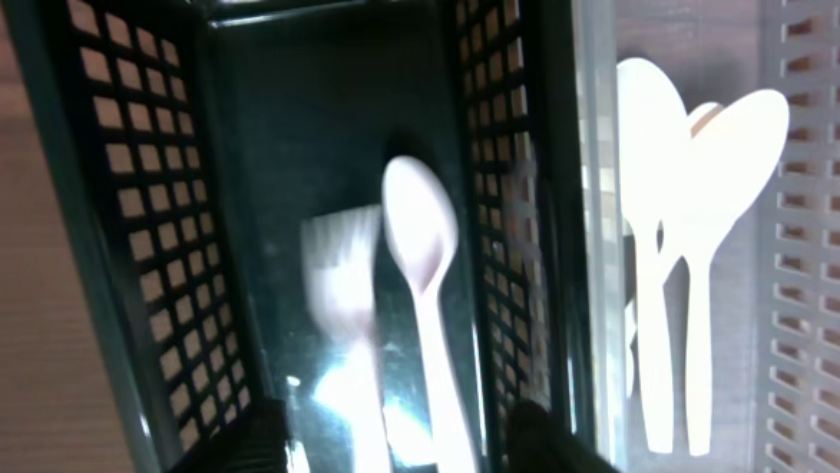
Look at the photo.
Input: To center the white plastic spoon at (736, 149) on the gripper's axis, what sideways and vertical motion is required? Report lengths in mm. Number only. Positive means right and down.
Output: [135, -31]
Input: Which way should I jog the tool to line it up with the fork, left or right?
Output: left
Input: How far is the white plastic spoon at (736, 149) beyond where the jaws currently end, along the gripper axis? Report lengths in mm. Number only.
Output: 110
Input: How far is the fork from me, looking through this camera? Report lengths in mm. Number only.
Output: 196
